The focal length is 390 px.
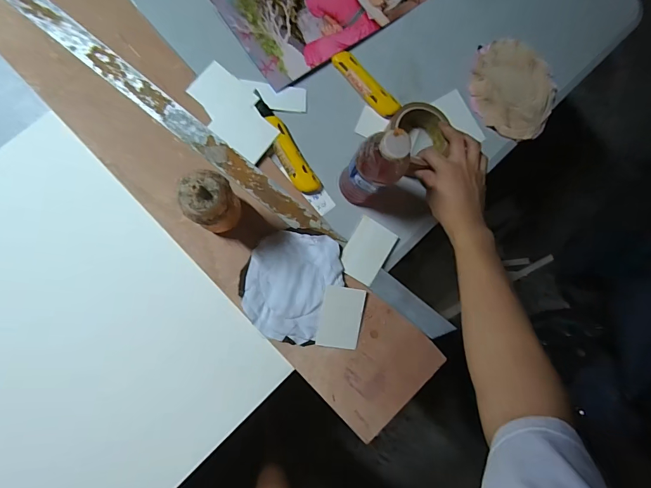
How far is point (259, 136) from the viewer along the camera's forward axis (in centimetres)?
56.7

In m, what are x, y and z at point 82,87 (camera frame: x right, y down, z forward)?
(-0.335, -0.215, 0.544)

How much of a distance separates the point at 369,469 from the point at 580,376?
764 mm

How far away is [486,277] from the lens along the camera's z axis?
17.69 inches

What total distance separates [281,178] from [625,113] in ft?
5.12

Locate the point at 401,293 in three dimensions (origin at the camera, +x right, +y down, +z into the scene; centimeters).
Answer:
(11.7, 7.6, 58.8)

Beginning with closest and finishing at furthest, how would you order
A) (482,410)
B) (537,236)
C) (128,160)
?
(482,410)
(128,160)
(537,236)

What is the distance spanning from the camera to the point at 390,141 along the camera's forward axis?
1.319ft

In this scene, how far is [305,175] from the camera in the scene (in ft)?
1.89

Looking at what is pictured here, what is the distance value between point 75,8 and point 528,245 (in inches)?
63.61

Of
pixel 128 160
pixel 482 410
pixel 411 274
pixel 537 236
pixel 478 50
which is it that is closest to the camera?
pixel 482 410

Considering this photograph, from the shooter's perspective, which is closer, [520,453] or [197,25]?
[520,453]

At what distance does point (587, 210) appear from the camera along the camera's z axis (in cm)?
138.6

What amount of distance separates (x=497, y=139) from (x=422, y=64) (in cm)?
17.7

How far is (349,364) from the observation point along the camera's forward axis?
57.4 centimetres

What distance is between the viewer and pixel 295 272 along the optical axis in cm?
56.1

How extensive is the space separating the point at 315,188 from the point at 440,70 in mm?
295

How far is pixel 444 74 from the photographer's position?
635 mm

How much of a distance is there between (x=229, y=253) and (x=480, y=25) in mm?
566

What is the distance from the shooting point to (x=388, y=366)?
0.59 meters

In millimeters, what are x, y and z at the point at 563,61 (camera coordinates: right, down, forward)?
(409, -314, 649)

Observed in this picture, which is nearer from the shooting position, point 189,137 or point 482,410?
point 482,410

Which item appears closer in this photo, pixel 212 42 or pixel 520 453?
pixel 520 453
